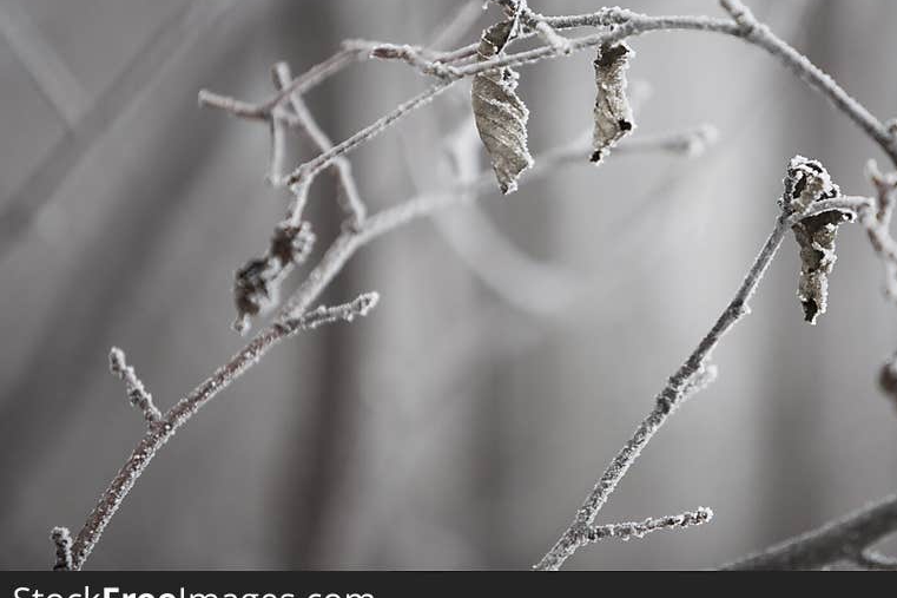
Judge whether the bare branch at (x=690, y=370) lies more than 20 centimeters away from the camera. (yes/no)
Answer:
yes
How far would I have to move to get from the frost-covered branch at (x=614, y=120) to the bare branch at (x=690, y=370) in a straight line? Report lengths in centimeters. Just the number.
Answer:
6.7
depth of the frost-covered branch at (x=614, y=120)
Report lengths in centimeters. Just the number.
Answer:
31.9
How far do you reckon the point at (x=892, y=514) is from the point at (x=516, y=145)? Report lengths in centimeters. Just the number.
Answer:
13.5
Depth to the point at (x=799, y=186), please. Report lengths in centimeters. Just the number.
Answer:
32.7
